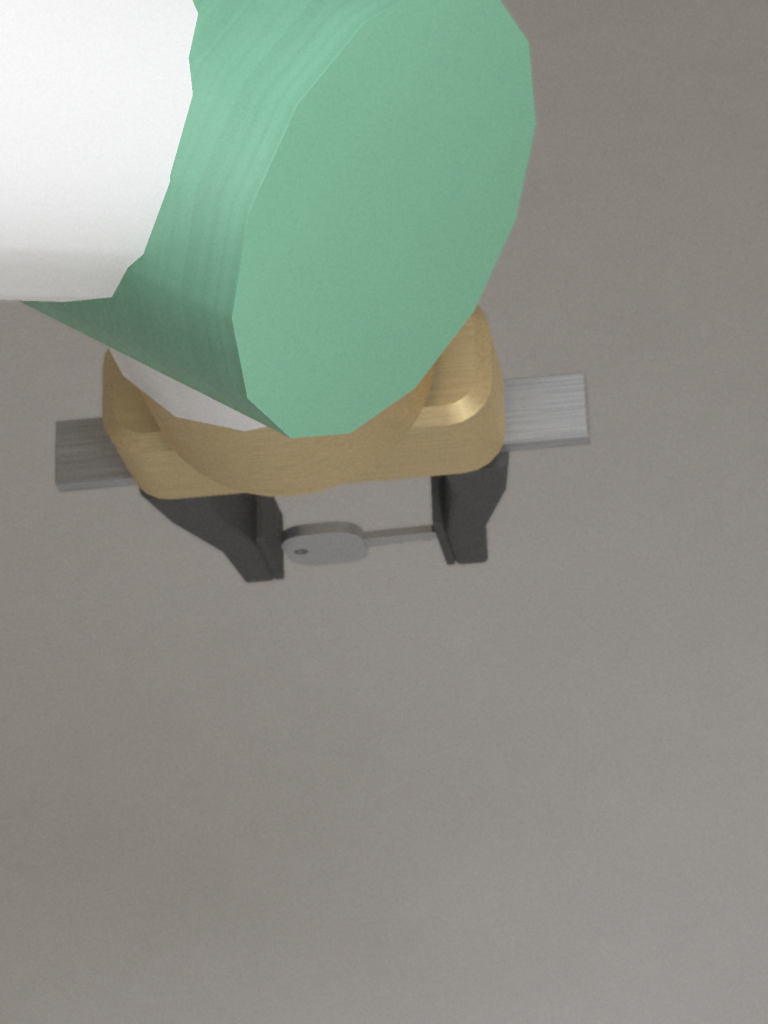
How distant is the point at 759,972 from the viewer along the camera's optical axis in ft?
4.00

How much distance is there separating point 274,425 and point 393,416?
0.11 metres

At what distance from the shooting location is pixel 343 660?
1364 millimetres

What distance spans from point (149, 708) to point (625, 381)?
13.65 inches

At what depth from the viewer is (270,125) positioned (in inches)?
22.10

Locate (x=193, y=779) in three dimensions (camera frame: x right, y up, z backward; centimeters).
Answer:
(-8.1, -11.3, -129.7)

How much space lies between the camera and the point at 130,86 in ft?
1.83

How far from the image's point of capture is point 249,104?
22.21 inches

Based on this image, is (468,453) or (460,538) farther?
(460,538)

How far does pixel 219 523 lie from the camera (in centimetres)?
79.0

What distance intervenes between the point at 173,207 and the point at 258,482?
146mm

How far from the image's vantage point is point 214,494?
75.6cm

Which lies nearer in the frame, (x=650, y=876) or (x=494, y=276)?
(x=650, y=876)

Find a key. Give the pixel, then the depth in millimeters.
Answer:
[343,541], 828 millimeters

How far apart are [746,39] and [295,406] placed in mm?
1296

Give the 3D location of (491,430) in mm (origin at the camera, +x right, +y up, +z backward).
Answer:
(26, 20, -737)

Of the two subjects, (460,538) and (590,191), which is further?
(590,191)

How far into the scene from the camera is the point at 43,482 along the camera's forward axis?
1.46 m
